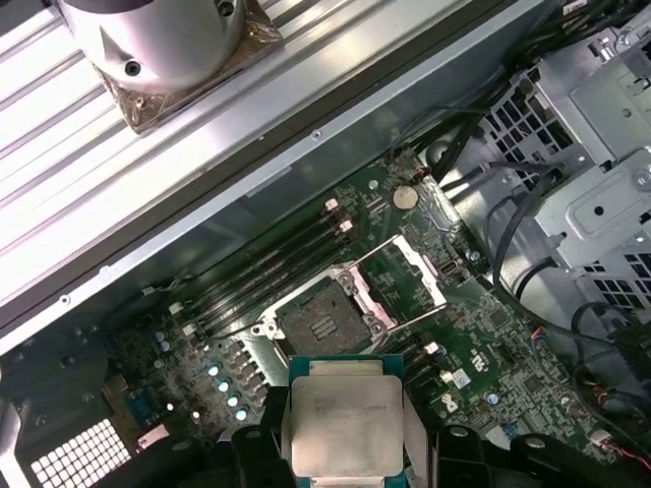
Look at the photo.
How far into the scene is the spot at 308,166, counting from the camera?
0.246 m

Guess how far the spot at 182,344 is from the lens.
0.328 m

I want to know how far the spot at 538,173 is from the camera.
0.300 m

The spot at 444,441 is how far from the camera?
0.108 m

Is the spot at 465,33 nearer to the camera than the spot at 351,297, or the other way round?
The spot at 465,33

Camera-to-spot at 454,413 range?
0.319 m

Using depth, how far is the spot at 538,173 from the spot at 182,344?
0.308 m

